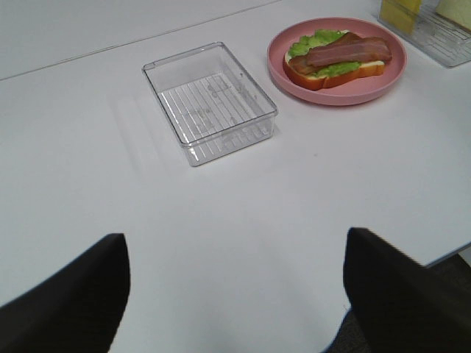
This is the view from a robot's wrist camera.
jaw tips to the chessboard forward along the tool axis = no chessboard in this image
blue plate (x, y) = blue plate not visible
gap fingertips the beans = beans not visible
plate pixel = x=338, y=95
